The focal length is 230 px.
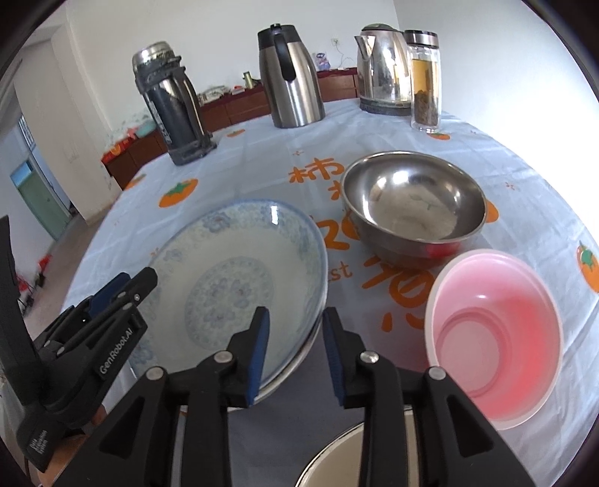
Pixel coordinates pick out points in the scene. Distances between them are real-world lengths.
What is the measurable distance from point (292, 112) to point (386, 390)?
53.3 cm

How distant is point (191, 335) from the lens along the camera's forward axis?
0.16 m

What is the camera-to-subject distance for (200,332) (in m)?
0.16

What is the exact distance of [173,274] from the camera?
199mm

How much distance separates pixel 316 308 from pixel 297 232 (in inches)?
2.72

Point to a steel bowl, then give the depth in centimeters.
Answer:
(412,202), 18.6 centimeters

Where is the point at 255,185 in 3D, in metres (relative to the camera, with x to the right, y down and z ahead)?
(-0.056, -0.104, 0.324)

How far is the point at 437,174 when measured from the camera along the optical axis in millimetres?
179

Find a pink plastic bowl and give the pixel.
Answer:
(493, 337)

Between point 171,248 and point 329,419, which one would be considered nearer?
point 329,419

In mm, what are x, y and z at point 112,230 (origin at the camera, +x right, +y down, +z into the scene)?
(-391, -55, 382)

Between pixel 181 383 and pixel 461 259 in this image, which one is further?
pixel 461 259

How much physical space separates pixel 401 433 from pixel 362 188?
190 millimetres

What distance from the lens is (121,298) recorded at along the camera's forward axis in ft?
0.39

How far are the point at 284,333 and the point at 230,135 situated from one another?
58.9 cm

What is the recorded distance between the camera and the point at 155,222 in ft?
1.11

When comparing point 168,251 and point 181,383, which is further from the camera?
point 168,251

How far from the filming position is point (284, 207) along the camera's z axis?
179 millimetres

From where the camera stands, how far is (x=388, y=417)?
4.8cm
